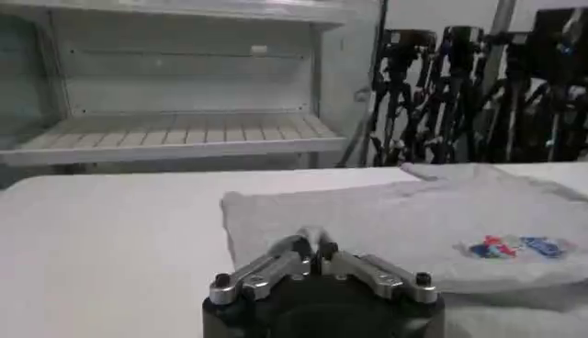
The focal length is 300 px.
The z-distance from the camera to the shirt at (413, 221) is 0.419 m.
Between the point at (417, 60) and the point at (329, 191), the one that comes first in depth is the point at (329, 191).
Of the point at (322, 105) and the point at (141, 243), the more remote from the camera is the point at (322, 105).
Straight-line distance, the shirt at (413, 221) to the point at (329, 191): 0.137 m.
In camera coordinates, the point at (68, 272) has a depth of 0.305 m.
